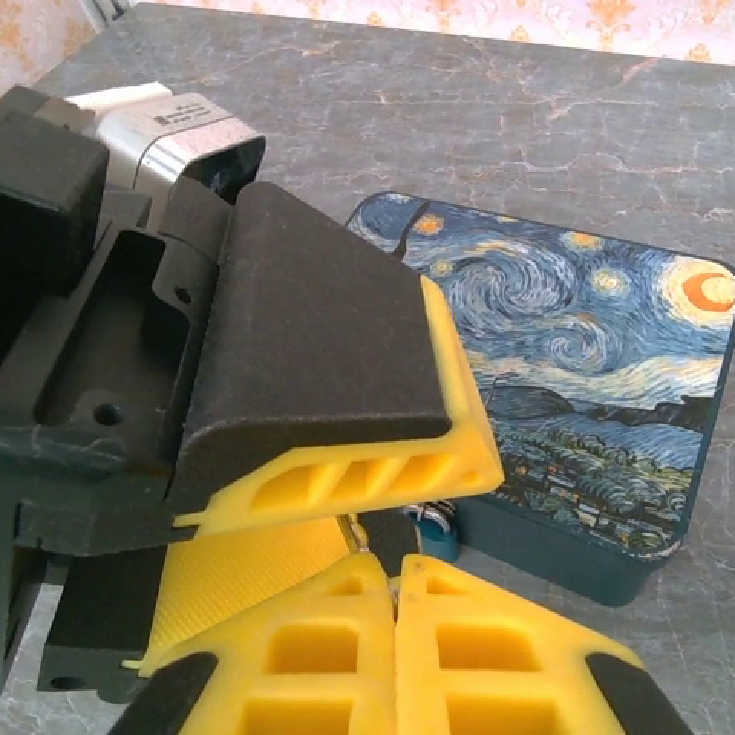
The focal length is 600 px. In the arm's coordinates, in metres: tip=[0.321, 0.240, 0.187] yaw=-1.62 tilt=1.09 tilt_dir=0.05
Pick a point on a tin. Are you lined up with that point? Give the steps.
Tin: at (594, 368)
Where the gripper would land if it went straight down: (480, 709)
Offset right in the image ≈ 0.054 m
Offset up in the image ≈ 0.101 m
Image right, in the arm's axes = (cos(yaw), sin(yaw)) = (cos(-1.62), sin(-1.62)) = (-0.049, -0.999)
Image up, in the arm's axes = (-sin(yaw), cos(yaw)) = (0.999, -0.049)
Move = offset right · image right + offset up · image up = 0.054 · (-0.049, -0.999) + 0.101 · (0.999, -0.049) = (0.098, -0.059) m
New position = tip + move = (0.321, 0.240) + (0.098, -0.059) = (0.419, 0.181) m
Length of the move = √(0.098² + (-0.059)²) = 0.114 m
Lined up (within 0.02 m)? 0.114 ≥ 0.02, so no
